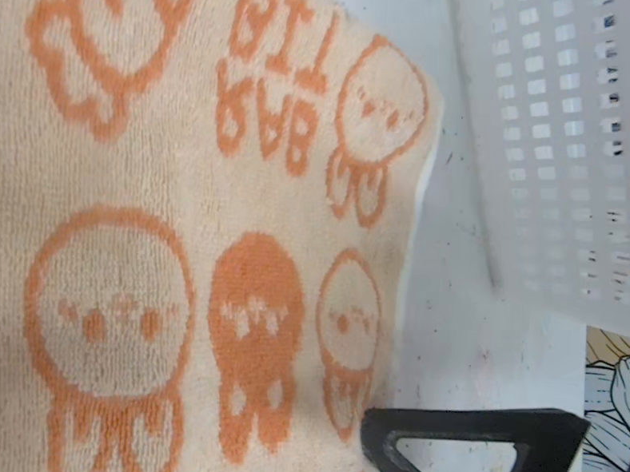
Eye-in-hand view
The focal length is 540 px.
(1) Judge whether point [478, 239] lies more than 90 centimetres away from the camera.
(A) Yes (B) No
Solution: B
(2) Distance from camera: which is greater, point [392, 192] or point [309, 20]?
(A) point [392, 192] (B) point [309, 20]
Solution: A
(3) Point [242, 32] and point [392, 192]: distance?
(A) 11 centimetres (B) 23 centimetres
Solution: A
(4) Between point [38, 437] and point [569, 435], which is nearer the lens?
(A) point [38, 437] (B) point [569, 435]
Solution: A
